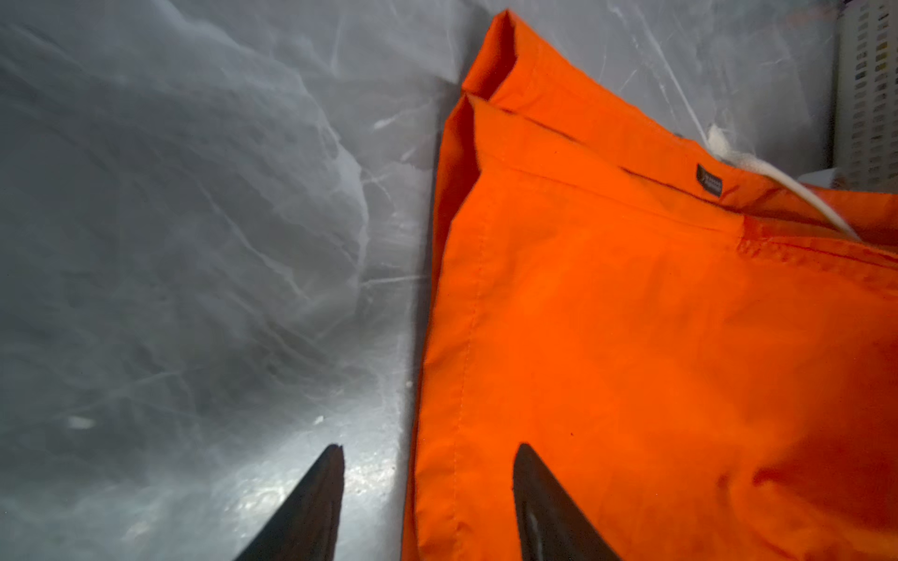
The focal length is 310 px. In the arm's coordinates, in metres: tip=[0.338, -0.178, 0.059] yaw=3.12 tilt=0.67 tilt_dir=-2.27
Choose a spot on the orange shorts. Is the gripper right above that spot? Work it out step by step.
Orange shorts: pixel (662, 330)
Going straight down, the gripper lands at: (379, 412)
Offset right in the image ≈ 0.175 m
Offset up in the image ≈ 0.027 m
Image right, in the arm's axes = (cos(yaw), sin(yaw)) = (cos(3.12), sin(3.12)) = (-1.000, 0.022)
Image up, in the arm's axes = (-sin(yaw), cos(yaw)) = (-0.022, -1.000)
Move = offset right * image right + offset up * image up = 0.175 * (-1.000, 0.022) + 0.027 * (-0.022, -1.000) = (-0.176, -0.023) m
Goal = tip + move = (0.338, -0.178) + (-0.176, -0.023) = (0.162, -0.201) m
Length of the move = sqrt((-0.176)^2 + (-0.023)^2) = 0.177 m
Lined up (within 0.02 m)? 0.177 >= 0.02, so no
